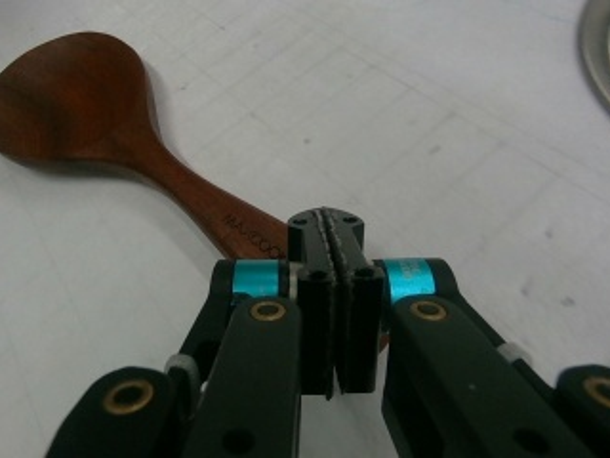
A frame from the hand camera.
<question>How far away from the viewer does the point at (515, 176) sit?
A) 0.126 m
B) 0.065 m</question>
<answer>A)</answer>
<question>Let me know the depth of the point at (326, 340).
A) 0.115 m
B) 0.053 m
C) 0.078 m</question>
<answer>C)</answer>
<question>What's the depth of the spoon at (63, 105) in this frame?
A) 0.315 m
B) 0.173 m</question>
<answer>B)</answer>
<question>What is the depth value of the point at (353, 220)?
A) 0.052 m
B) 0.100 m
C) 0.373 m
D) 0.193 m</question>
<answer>B)</answer>
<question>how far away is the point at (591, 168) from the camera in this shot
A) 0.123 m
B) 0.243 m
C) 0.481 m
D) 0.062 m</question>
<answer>A)</answer>
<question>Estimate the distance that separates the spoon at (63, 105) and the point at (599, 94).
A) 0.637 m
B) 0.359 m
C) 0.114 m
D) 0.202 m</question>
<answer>D)</answer>
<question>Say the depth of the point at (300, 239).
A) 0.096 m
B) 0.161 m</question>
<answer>A)</answer>
